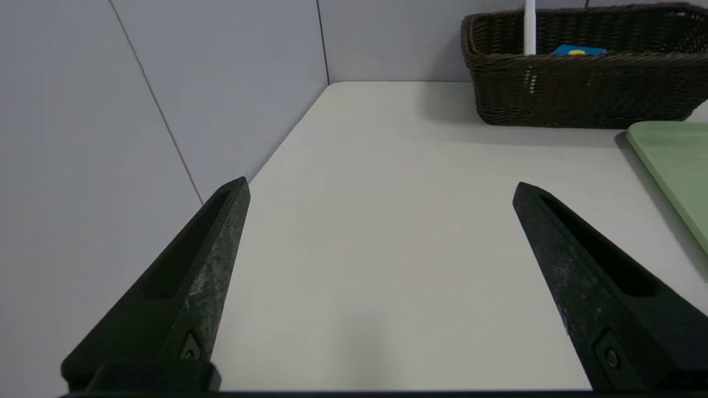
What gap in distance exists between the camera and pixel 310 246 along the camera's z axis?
0.331m

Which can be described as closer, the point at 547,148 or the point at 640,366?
the point at 640,366

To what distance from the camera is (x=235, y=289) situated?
29.9cm

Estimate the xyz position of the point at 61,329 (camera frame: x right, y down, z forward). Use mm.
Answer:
(-187, 82, 226)

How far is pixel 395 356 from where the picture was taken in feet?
0.784

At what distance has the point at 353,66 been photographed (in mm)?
643

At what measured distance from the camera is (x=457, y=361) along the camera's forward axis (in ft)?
0.762

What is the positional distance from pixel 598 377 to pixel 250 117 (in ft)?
1.355

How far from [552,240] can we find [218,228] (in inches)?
3.60

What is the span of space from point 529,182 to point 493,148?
7.5 cm

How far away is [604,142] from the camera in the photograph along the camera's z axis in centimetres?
41.8

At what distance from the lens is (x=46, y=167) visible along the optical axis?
0.210 m

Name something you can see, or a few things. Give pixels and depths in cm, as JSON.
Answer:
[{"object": "white table", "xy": [388, 248], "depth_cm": 32.0}]

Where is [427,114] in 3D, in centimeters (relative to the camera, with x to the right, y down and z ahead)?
(10.9, -12.9, 52.5)

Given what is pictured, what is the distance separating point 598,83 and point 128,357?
0.482 meters

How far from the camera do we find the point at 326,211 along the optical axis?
37.0cm

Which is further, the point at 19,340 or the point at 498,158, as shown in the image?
the point at 498,158

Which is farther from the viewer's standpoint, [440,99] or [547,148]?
[440,99]
